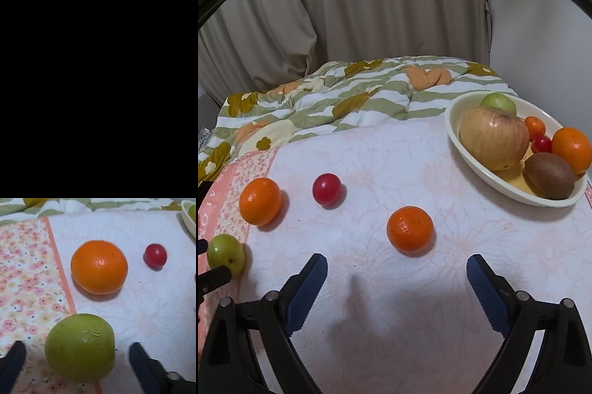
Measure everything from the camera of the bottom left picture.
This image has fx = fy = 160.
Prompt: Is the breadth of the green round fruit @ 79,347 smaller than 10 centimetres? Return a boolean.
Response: True

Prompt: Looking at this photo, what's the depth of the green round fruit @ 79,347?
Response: 10 centimetres

